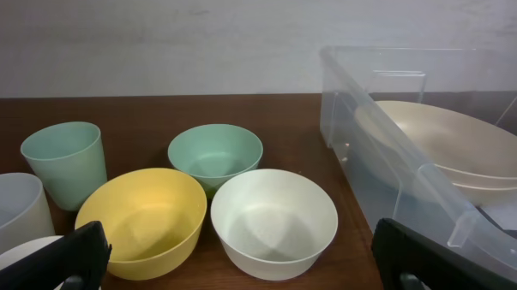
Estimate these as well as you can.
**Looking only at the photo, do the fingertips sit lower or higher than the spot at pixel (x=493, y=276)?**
Higher.

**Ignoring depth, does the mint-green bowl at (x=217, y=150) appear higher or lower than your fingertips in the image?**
Higher.

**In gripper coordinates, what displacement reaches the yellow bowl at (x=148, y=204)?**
Left: 109 mm, down: 140 mm, forward: 183 mm.

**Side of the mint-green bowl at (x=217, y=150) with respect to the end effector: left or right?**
Left.

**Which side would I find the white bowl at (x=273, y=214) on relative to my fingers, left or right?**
Right.

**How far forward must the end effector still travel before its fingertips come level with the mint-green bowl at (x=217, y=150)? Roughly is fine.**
294 mm.

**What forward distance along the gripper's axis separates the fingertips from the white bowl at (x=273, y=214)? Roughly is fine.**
175 mm.

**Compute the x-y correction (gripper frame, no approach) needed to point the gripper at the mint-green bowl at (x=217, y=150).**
Left: 39 mm, down: 129 mm.

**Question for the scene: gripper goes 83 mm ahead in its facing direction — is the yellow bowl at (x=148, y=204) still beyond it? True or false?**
True.

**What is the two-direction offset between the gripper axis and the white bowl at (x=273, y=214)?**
Right: 35 mm, down: 147 mm.

